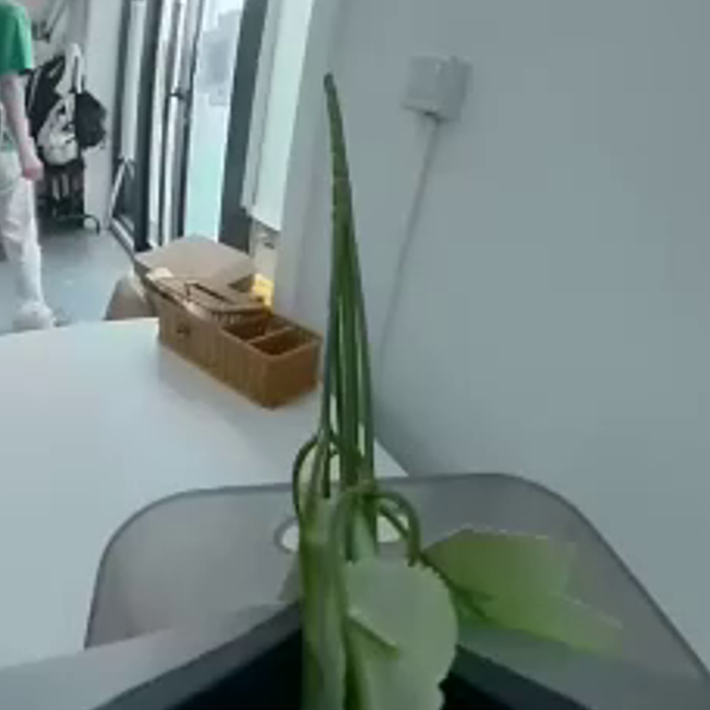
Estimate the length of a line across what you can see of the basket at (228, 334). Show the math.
Physical span ≈ 14.1 cm
Opposite edges: (206, 369), (250, 297)
Span in pixels = √((250 − 206)² + (369 − 297)²) = 84 px
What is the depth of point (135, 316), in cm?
110.8
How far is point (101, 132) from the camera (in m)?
3.422
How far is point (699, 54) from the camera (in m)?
0.359
